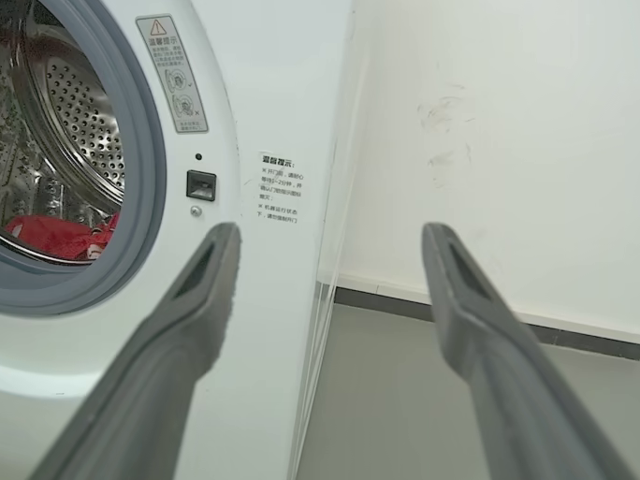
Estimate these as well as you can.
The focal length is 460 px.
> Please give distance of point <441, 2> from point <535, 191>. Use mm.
399
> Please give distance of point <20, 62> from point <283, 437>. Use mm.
708
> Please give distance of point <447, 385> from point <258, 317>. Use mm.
614
